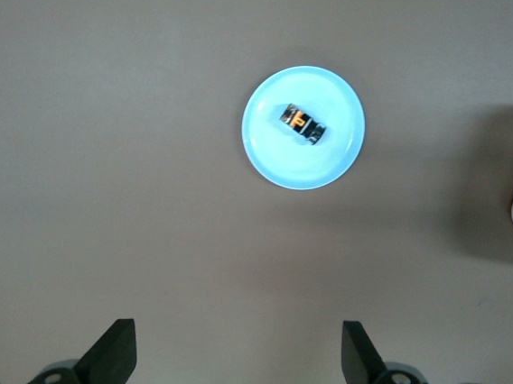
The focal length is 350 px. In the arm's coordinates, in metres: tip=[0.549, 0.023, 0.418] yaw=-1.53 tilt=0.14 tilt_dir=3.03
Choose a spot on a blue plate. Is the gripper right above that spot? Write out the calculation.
Blue plate: pixel (303, 163)
Going straight down, the gripper lands at: (260, 186)
Offset right in the image ≈ 0.071 m
Offset up in the image ≈ 0.038 m
Image right, in the arm's axes = (cos(yaw), sin(yaw)) = (cos(-1.53), sin(-1.53)) = (0.041, -0.999)
Image up, in the arm's axes = (-sin(yaw), cos(yaw)) = (0.999, 0.041)
Move = offset right × image right + offset up × image up = 0.071 × (0.041, -0.999) + 0.038 × (0.999, 0.041) = (0.041, -0.069) m
New position = tip + move = (0.549, 0.023) + (0.041, -0.069) = (0.590, -0.046) m
Distance to move = √(0.041² + (-0.069)²) = 0.080 m
Lined up (within 0.02 m)? 0.080 ≥ 0.02, so no
